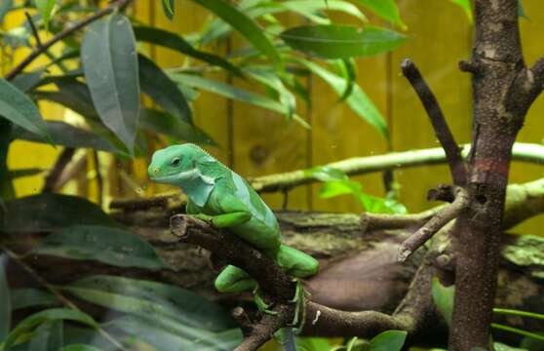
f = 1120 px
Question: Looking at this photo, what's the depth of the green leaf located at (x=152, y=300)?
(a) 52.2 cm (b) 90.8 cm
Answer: (b) 90.8 cm

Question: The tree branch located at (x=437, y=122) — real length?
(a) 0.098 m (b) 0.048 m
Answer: (a) 0.098 m

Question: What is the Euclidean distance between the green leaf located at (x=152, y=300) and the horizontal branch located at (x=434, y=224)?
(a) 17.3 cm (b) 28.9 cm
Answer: (b) 28.9 cm

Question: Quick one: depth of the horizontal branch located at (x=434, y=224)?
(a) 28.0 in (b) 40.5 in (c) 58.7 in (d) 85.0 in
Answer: (a) 28.0 in

